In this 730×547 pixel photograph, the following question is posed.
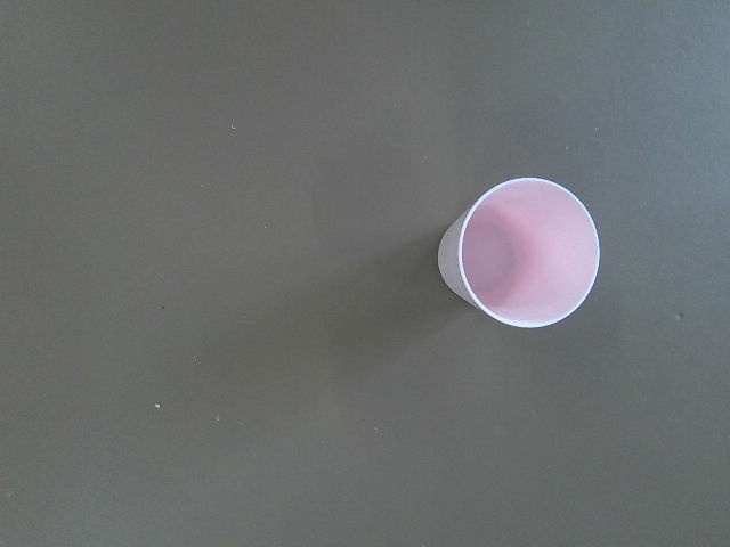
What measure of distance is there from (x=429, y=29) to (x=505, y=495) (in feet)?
1.033

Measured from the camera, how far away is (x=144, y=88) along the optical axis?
0.328m

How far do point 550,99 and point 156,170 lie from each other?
0.860 ft

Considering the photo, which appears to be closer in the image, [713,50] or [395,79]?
[395,79]

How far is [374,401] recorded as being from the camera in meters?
0.345

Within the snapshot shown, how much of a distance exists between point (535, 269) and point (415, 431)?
0.130m

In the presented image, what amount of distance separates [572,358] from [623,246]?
85mm

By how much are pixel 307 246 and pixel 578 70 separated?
0.221 meters

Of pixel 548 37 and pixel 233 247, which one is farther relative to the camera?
pixel 548 37

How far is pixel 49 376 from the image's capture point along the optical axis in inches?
12.66

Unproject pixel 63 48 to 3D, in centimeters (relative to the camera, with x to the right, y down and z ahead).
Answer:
(-18.4, -13.9, 32.2)

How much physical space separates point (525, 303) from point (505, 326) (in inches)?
1.67

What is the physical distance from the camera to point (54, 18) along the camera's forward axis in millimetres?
321

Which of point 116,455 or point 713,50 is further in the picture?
point 713,50

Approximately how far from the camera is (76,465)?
1.062 ft

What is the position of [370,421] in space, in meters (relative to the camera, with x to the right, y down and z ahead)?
(0.003, 0.094, 0.345)

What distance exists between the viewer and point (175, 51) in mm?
330

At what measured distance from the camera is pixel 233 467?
1.099 feet

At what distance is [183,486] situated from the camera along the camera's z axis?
0.332 meters

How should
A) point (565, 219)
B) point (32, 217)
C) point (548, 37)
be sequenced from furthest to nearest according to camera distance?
point (548, 37) > point (32, 217) > point (565, 219)

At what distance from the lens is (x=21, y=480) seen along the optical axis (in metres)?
0.320

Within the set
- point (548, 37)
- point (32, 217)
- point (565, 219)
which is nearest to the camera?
point (565, 219)

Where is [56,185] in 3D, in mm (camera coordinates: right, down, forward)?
(-188, -56, 322)
